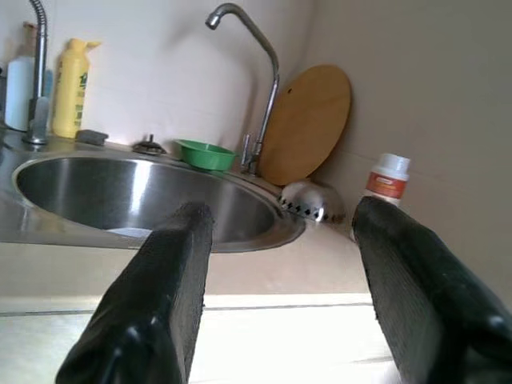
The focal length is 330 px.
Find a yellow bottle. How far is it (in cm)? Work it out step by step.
Position in the image: (71, 87)
Edge pixels: (59, 136), (82, 40)
Size in the image = sqrt((82 - 59)^2 + (136 - 40)^2) = 99 px
True size ≈ 18.4 cm
Depth = focal length * true size / size in the image = 330 * 18.4 / 99 = 61.3 cm
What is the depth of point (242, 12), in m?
0.59
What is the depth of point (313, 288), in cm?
29.0
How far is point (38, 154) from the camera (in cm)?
50.5
